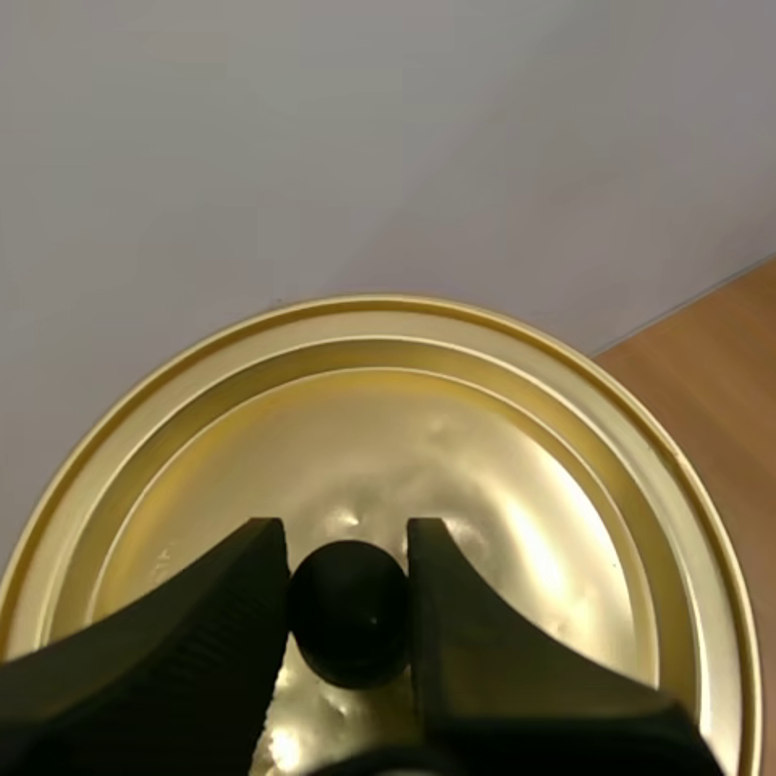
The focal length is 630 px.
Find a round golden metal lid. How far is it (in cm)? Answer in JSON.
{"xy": [354, 416], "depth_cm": 16.8}
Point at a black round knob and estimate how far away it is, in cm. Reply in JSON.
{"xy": [346, 590], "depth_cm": 11.9}
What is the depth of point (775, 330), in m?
0.532
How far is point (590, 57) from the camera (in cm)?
27.1
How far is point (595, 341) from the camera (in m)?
0.499
